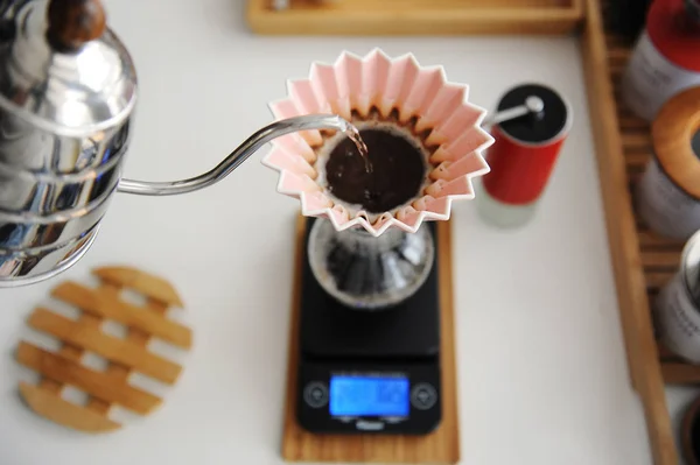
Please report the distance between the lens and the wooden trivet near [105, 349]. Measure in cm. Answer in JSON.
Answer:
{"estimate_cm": 89}
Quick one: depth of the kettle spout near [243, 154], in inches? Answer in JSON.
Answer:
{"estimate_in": 27}
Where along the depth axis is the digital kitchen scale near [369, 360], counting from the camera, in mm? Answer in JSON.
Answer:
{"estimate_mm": 875}
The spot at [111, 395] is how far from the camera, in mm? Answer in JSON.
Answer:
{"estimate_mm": 875}
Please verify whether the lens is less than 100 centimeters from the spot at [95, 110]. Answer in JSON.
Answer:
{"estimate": true}
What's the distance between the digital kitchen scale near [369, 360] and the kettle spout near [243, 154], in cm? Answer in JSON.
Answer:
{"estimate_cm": 26}
